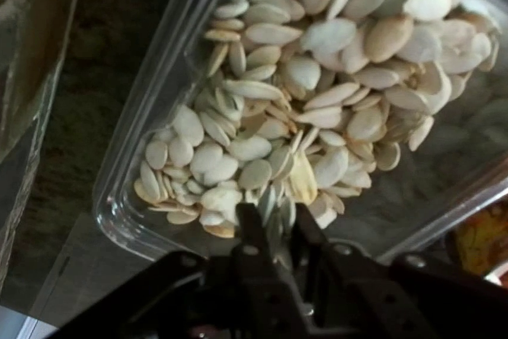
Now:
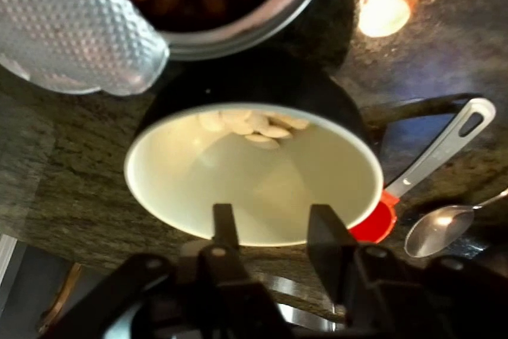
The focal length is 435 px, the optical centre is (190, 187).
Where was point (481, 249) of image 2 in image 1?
out of view
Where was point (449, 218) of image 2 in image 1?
out of view
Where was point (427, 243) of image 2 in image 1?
out of view
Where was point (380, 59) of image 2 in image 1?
out of view
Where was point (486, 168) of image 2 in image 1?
out of view
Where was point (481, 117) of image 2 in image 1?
out of view
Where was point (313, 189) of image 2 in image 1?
out of view
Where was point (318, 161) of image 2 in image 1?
out of view
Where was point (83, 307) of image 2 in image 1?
on the gripper
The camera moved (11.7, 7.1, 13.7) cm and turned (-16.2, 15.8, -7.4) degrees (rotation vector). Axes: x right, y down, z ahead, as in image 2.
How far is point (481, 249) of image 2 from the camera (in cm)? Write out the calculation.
Same point in image 1: out of view, so can't triangulate
Depth ≈ 33.9 cm
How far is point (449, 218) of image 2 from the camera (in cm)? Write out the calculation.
Same point in image 1: out of view, so can't triangulate
Depth ≈ 30.0 cm
